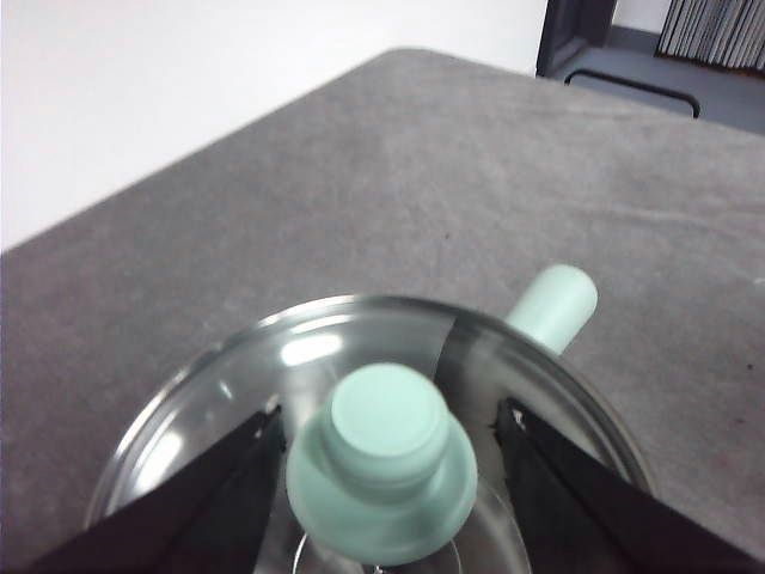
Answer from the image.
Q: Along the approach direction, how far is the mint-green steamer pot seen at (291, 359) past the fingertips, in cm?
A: 8.1
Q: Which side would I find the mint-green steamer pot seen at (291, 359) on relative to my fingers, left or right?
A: left
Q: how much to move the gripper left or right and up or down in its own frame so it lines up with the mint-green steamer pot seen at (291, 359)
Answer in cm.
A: 4.0 to the left and 2.8 down
